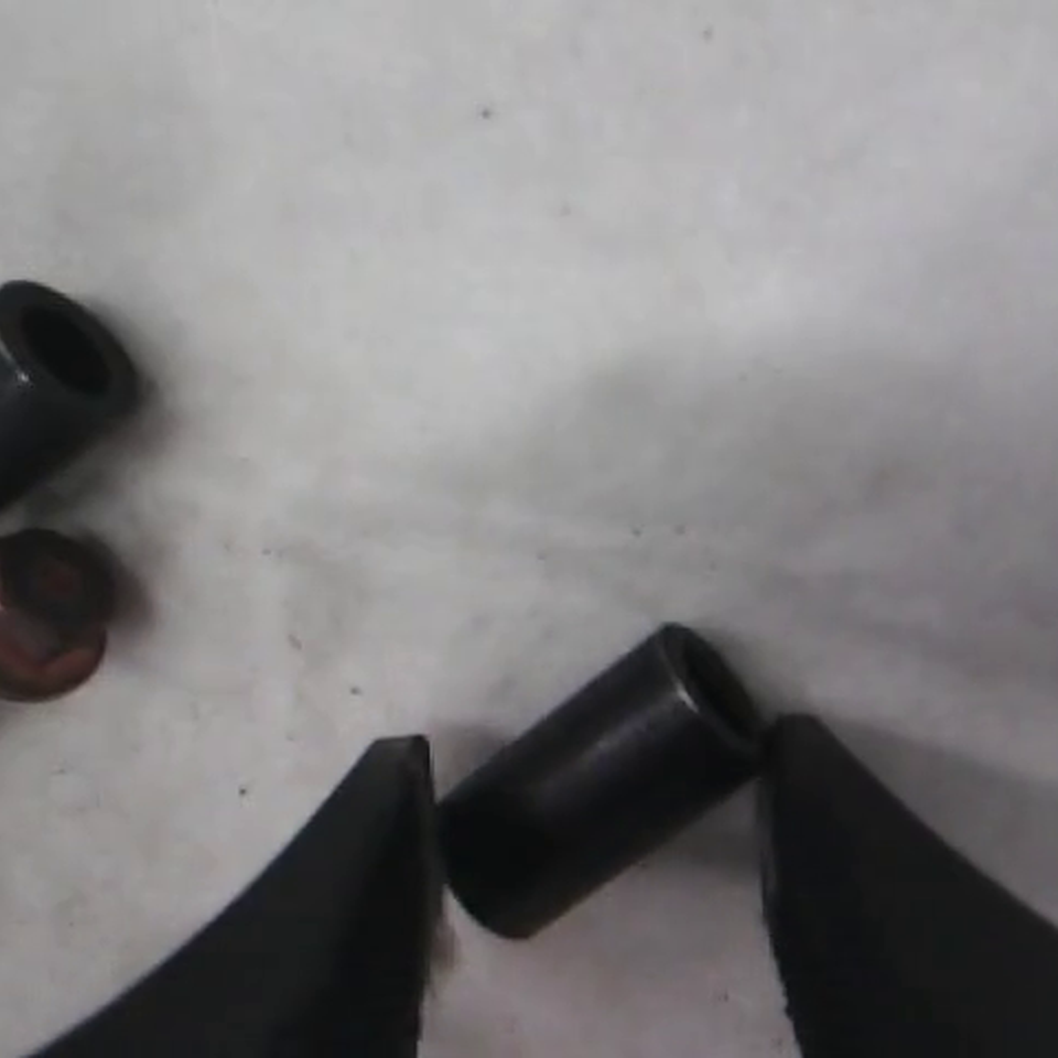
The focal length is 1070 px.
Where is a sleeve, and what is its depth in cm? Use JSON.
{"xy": [589, 779], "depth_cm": 10.4}
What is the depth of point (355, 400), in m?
0.12
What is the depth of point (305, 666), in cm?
12.5
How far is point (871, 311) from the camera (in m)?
0.11
